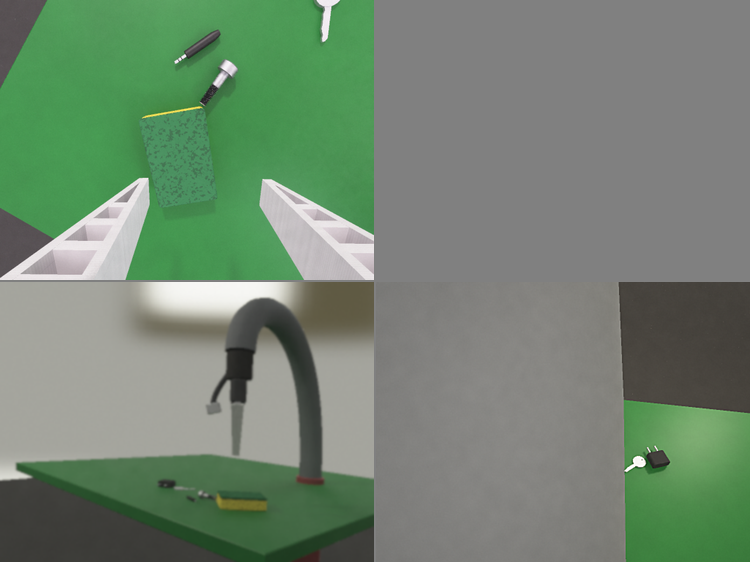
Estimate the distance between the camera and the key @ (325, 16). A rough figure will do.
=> 0.18 metres
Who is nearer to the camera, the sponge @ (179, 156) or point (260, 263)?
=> the sponge @ (179, 156)
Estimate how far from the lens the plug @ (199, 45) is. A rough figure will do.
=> 0.18 metres
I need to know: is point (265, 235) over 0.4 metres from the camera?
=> no
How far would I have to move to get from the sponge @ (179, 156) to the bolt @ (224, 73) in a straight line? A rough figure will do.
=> 0.09 metres
